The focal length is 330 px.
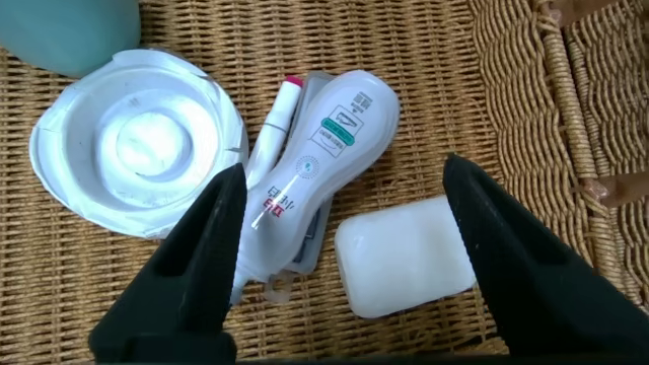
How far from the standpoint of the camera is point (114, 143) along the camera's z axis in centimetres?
18.4

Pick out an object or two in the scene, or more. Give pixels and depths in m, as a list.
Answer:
- round white lid (137, 142): 0.185 m
- red-tipped pen (274, 121): 0.204 m

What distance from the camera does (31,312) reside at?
184mm

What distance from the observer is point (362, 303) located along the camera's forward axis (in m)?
0.190

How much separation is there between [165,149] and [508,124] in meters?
0.225

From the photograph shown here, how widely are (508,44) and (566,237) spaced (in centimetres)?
13.1

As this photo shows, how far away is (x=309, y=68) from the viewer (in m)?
0.233

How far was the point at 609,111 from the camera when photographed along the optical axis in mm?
248

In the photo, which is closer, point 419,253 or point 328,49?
point 419,253

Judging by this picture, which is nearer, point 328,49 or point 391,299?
point 391,299

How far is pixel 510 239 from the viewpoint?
81 millimetres

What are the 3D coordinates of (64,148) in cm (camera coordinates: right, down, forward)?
(-12.9, -1.7, 16.5)

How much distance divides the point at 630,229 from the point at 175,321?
1.023 ft

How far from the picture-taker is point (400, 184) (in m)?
0.229

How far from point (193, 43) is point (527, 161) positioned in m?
0.239

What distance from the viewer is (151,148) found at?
18.6 cm

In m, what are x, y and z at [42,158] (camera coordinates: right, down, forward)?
(-0.138, -0.011, 0.162)

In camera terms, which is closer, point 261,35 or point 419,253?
point 419,253
